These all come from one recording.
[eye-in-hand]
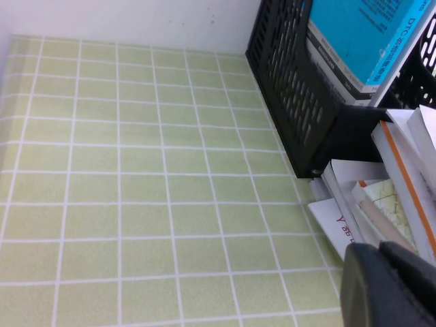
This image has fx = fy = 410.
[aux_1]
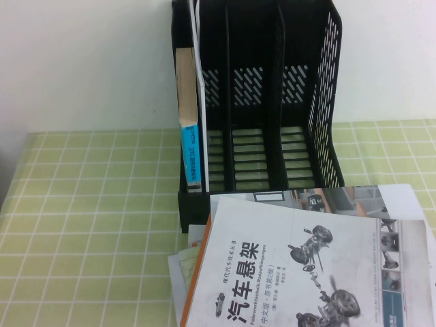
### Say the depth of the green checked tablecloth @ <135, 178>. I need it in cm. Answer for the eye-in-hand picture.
39.2 cm

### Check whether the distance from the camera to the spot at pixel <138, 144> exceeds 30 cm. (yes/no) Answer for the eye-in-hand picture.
yes

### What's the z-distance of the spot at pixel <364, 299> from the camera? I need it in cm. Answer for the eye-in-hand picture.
8.4 cm

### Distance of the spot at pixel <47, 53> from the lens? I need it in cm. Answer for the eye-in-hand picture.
48.1 cm

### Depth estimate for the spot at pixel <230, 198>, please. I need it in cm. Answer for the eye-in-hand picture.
40.2 cm

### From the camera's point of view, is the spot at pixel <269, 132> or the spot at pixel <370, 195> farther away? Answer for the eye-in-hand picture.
the spot at pixel <269, 132>

